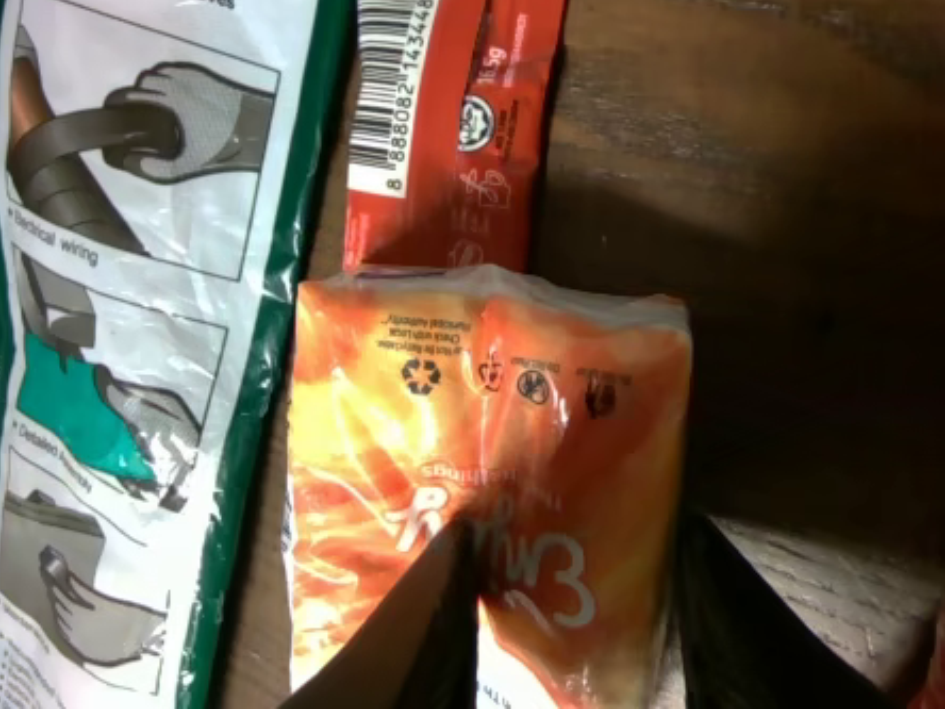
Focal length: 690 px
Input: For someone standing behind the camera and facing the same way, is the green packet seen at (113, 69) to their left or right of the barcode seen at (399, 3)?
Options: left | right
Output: left
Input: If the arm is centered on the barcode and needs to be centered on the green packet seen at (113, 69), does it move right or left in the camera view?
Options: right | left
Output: left
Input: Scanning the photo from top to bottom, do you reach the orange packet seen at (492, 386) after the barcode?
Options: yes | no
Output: yes
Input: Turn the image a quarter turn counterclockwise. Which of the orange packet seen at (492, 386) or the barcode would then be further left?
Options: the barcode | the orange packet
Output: the barcode
